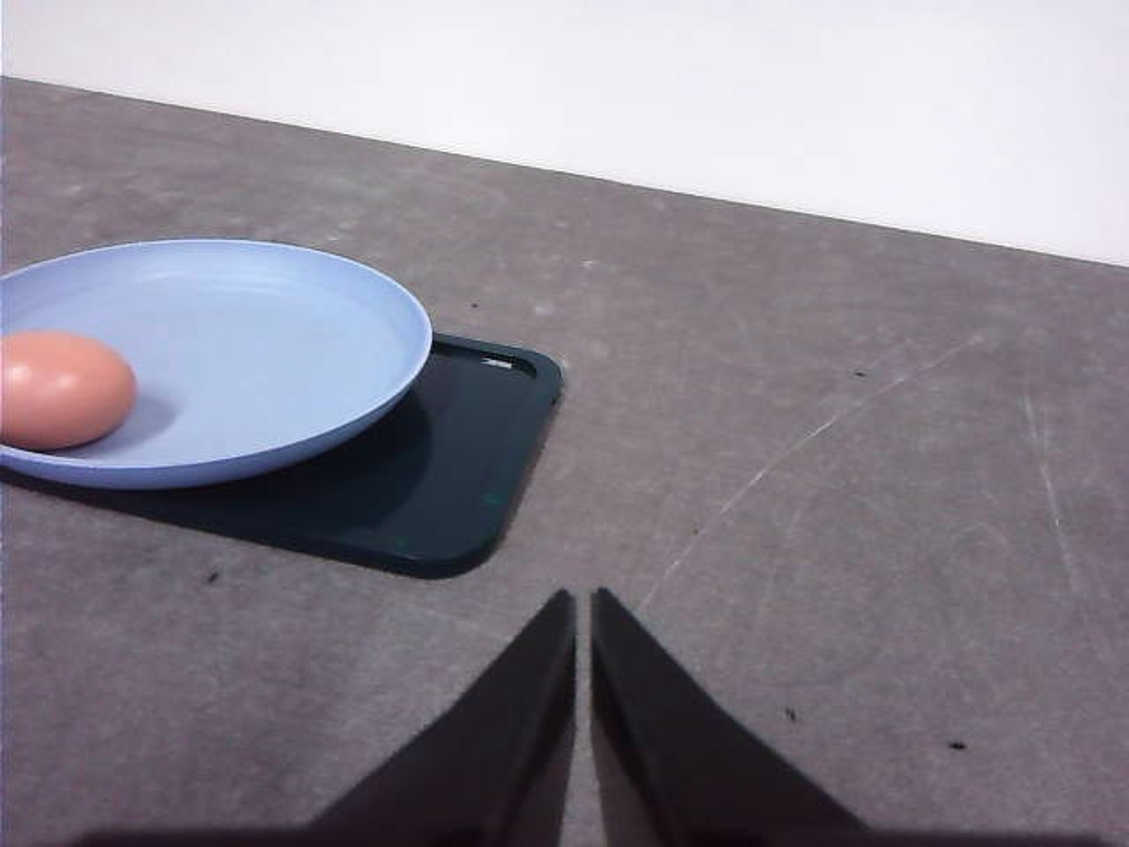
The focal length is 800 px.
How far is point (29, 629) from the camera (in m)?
0.247
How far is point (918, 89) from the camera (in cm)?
64.2
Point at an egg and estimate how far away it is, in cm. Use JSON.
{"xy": [67, 389], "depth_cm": 28.7}
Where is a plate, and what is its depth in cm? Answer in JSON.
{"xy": [269, 352], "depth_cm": 38.0}
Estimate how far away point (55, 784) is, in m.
0.208
